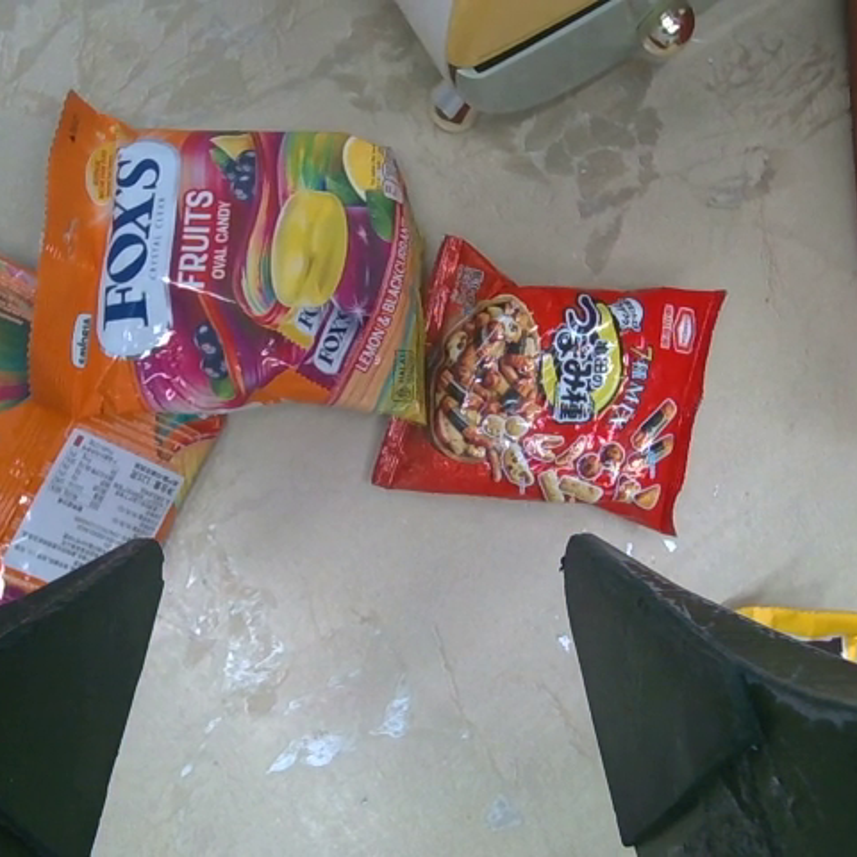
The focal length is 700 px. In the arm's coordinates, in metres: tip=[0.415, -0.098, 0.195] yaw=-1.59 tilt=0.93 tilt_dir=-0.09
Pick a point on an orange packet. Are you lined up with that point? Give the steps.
Orange packet: at (225, 272)
Going straight down, the gripper lands at: (339, 524)
Offset right in the picture ≈ -0.049 m
Offset up in the picture ≈ 0.103 m
Picture right, in the arm's axes = (cos(yaw), sin(yaw)) = (cos(-1.59), sin(-1.59)) = (-0.019, -1.000)
Picture up, in the arm's axes = (-sin(yaw), cos(yaw)) = (1.000, -0.019)
Move = offset right * picture right + offset up * picture up = -0.049 * (-0.019, -1.000) + 0.103 * (1.000, -0.019) = (0.104, 0.047) m
Target = tip + move = (0.415, -0.098) + (0.104, 0.047) = (0.519, -0.051) m
Length of the move = sqrt(0.104^2 + 0.047^2) = 0.114 m
Lined up (within 0.02 m)? 0.114 >= 0.02, so no
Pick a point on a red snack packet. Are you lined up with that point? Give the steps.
Red snack packet: at (563, 391)
Going straight down, the gripper lands at: (339, 524)
Offset right in the picture ≈ 0.095 m
Offset up in the picture ≈ 0.059 m
Picture right, in the arm's axes = (cos(yaw), sin(yaw)) = (cos(-1.59), sin(-1.59)) = (-0.019, -1.000)
Picture up, in the arm's axes = (-sin(yaw), cos(yaw)) = (1.000, -0.019)
Move = offset right * picture right + offset up * picture up = 0.095 * (-0.019, -1.000) + 0.059 * (1.000, -0.019) = (0.057, -0.096) m
Target = tip + move = (0.415, -0.098) + (0.057, -0.096) = (0.472, -0.194) m
Length of the move = sqrt(0.057^2 + (-0.096)^2) = 0.112 m
Lined up (within 0.02 m)? 0.112 >= 0.02, so no
